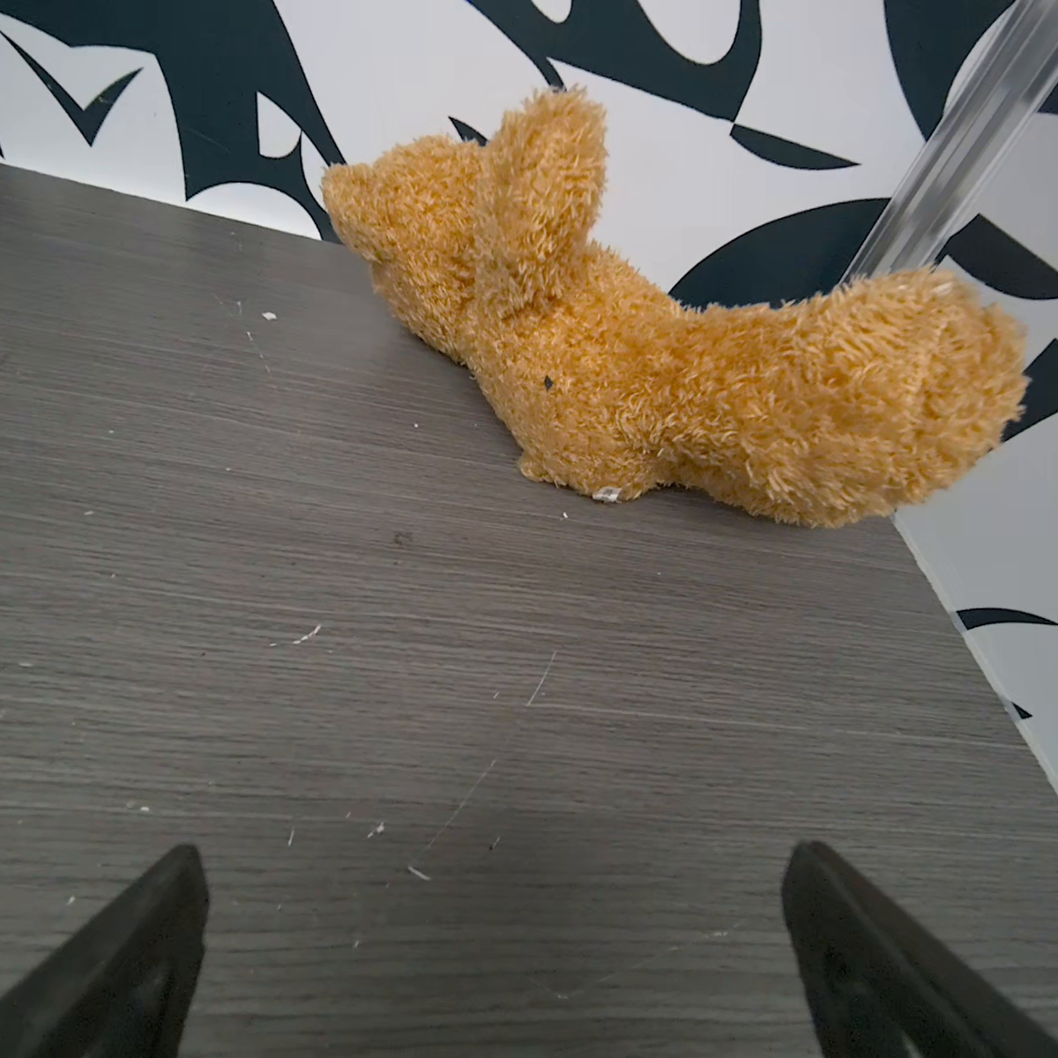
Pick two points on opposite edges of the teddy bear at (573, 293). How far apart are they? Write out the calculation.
True size ~ 30.3 cm
Endpoints: (327, 171), (953, 481)
Size in pixels = sqrt((953 - 327)**2 + (481 - 171)**2) = 699 px
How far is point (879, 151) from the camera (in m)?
0.437
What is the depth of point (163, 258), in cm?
36.5
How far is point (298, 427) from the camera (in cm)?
29.7
